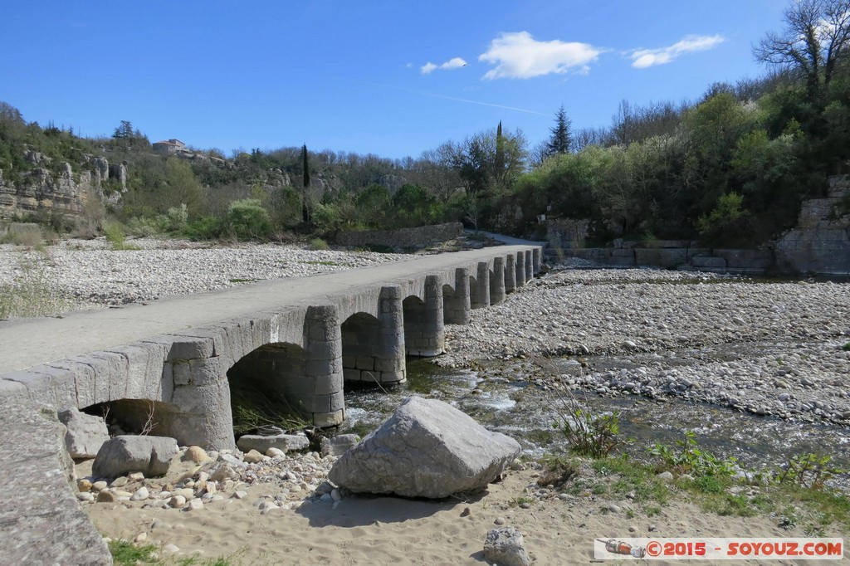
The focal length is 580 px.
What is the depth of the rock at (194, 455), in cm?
574.6
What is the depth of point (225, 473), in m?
5.293
